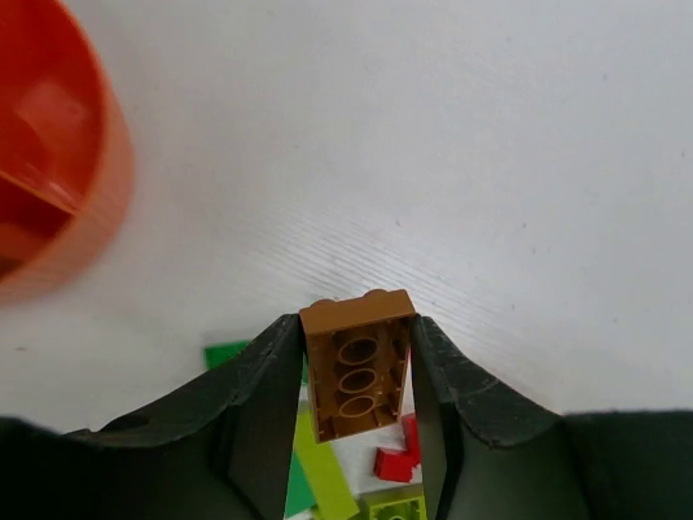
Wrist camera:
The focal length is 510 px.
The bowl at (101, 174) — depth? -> 8.2 inches
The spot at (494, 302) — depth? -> 13.5 inches
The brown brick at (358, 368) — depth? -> 6.1 inches
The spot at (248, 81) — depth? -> 12.7 inches
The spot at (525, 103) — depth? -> 14.4 inches
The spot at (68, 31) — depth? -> 8.6 inches
